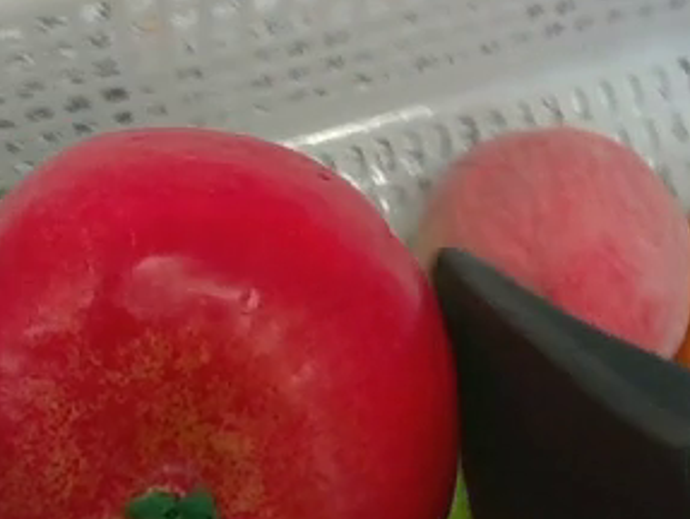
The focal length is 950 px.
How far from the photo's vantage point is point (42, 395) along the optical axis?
0.104 metres

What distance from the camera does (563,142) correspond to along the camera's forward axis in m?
0.257

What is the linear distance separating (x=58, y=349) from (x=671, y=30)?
270 mm

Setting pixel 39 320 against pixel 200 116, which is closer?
pixel 39 320

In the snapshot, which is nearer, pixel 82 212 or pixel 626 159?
pixel 82 212

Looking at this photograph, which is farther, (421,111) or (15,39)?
(421,111)

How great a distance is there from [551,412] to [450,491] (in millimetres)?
23

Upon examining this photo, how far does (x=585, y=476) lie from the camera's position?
102mm

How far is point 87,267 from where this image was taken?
0.106 m

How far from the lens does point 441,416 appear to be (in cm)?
12.2

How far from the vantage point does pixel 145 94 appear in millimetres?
246

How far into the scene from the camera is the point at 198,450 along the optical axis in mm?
106

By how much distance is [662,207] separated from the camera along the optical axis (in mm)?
249

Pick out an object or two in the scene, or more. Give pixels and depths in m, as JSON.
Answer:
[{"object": "red apple", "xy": [176, 395], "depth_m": 0.106}, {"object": "basket", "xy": [212, 22], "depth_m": 0.223}]

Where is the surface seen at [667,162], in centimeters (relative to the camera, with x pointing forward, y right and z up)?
(32.4, 10.3, 3.2)

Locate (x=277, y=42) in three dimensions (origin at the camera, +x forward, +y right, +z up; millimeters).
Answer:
(243, -17, 57)

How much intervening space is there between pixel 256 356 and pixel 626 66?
0.250 meters

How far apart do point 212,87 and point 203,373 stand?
0.161 meters
